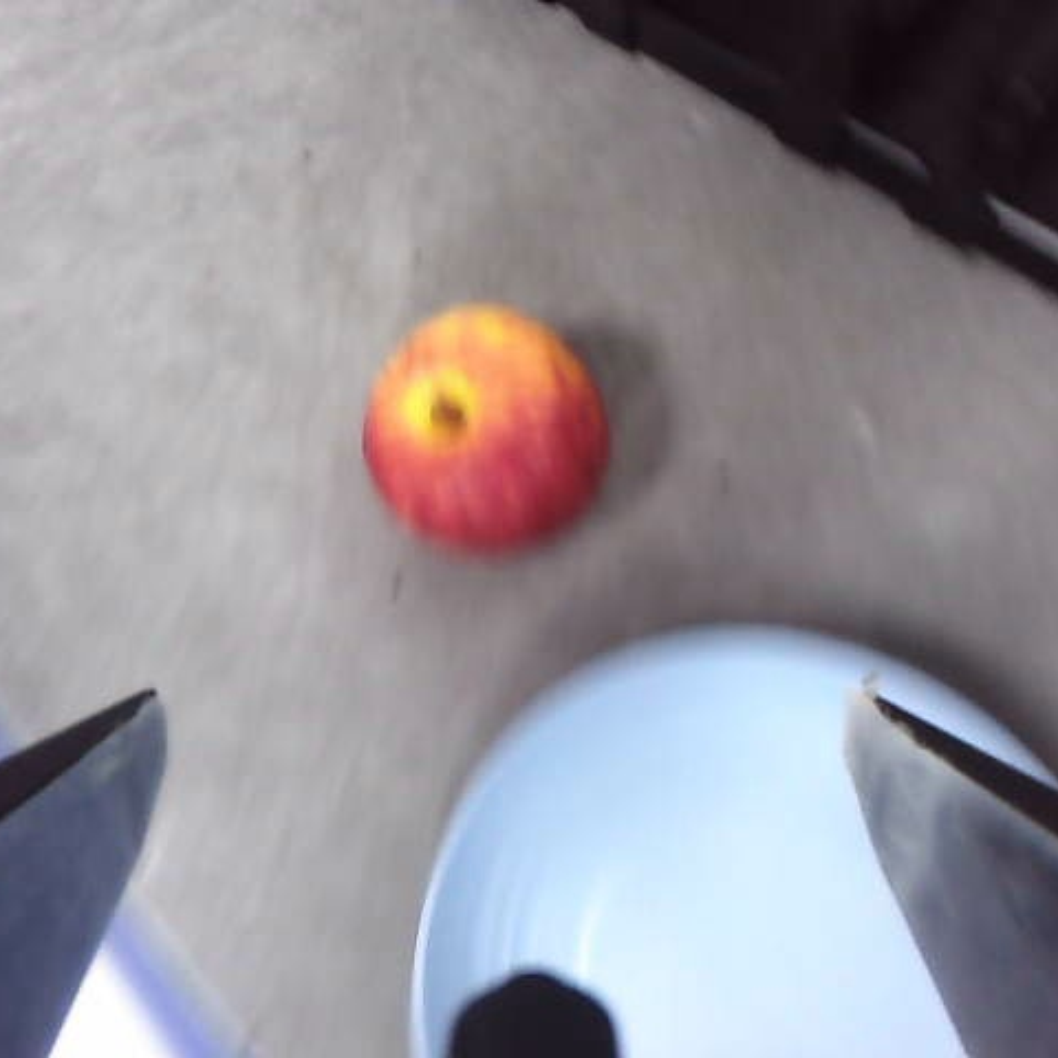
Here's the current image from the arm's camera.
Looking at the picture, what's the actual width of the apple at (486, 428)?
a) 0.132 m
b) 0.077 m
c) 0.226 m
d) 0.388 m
b) 0.077 m
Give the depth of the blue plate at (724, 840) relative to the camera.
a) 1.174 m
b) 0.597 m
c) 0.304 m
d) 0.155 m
c) 0.304 m
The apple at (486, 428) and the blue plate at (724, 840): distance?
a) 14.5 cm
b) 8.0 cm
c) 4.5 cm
a) 14.5 cm
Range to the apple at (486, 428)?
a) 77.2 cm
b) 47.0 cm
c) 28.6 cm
c) 28.6 cm
